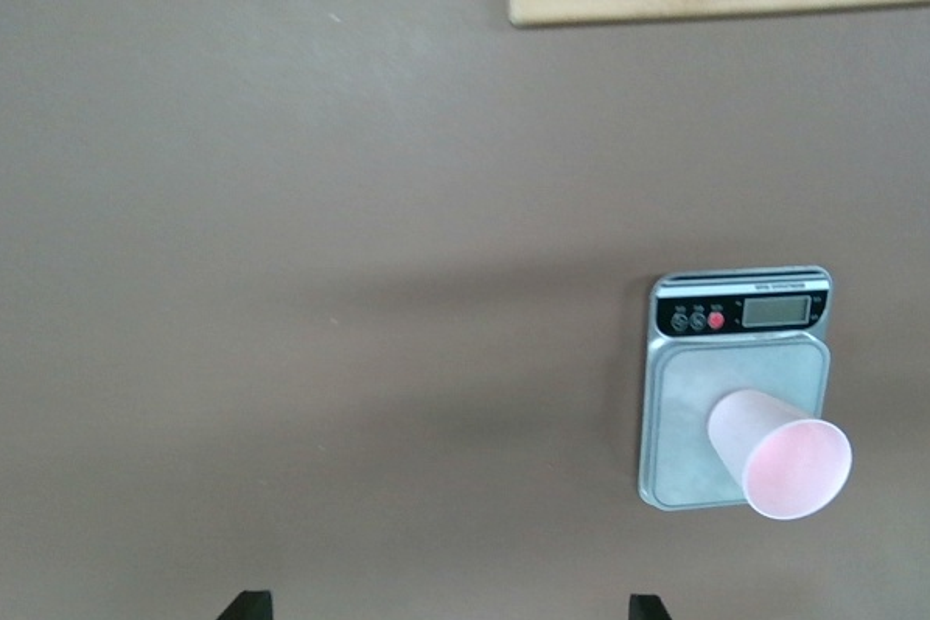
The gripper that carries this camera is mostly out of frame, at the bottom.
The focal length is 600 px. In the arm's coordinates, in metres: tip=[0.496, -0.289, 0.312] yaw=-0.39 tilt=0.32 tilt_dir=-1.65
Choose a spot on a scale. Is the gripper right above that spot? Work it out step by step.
Scale: pixel (733, 330)
Going straight down, the gripper lands at: (433, 301)
Offset right in the image ≈ 0.232 m
Offset up in the image ≈ -0.027 m
Image right, in the arm's axes = (cos(yaw), sin(yaw)) = (cos(-0.39), sin(-0.39)) = (0.925, -0.380)
Image up, in the arm's axes = (-sin(yaw), cos(yaw)) = (0.380, 0.925)
Move = offset right × image right + offset up × image up = 0.232 × (0.925, -0.380) + (-0.027) × (0.380, 0.925) = (0.204, -0.113) m
Goal = tip + move = (0.496, -0.289) + (0.204, -0.113) = (0.700, -0.402) m
Length of the move = √(0.204² + (-0.113)²) = 0.233 m
Lined up (within 0.02 m)? 0.233 ≥ 0.02, so no
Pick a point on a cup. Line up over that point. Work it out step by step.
Cup: pixel (789, 459)
Going straight down, the gripper lands at: (433, 301)
Offset right in the image ≈ 0.235 m
Offset up in the image ≈ -0.090 m
Image right, in the arm's axes = (cos(yaw), sin(yaw)) = (cos(-0.39), sin(-0.39)) = (0.925, -0.380)
Image up, in the arm's axes = (-sin(yaw), cos(yaw)) = (0.380, 0.925)
Move = offset right × image right + offset up × image up = 0.235 × (0.925, -0.380) + (-0.090) × (0.380, 0.925) = (0.183, -0.173) m
Goal = tip + move = (0.496, -0.289) + (0.183, -0.173) = (0.679, -0.462) m
Length of the move = √(0.183² + (-0.173)²) = 0.252 m
Lined up already (within 0.02 m)? 0.252 ≥ 0.02, so no
